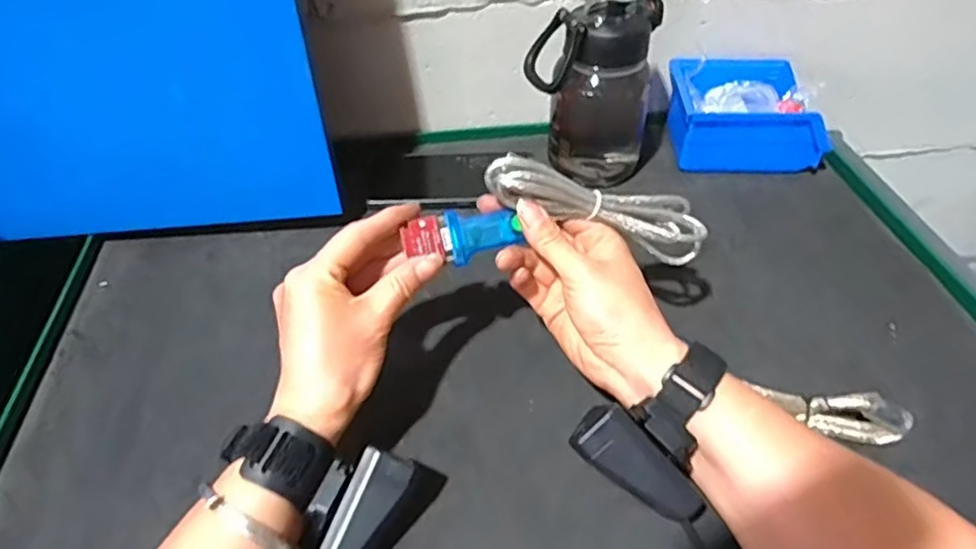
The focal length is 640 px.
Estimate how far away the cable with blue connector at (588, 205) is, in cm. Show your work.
Edges: (488, 166), (704, 242)
True size ≈ 14.4 cm
Size in the image = √((704 − 488)² + (242 − 166)²) = 229 px
Distance = focal length × true size / size in the image = 640 × 14.4 / 229 = 40.2 cm
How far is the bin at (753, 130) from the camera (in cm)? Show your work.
Edges: (667, 131), (828, 131)
True size ≈ 15.8 cm
Size in the image = 828 − 667 = 161 px
Distance = focal length × true size / size in the image = 640 × 15.8 / 161 = 62.8 cm
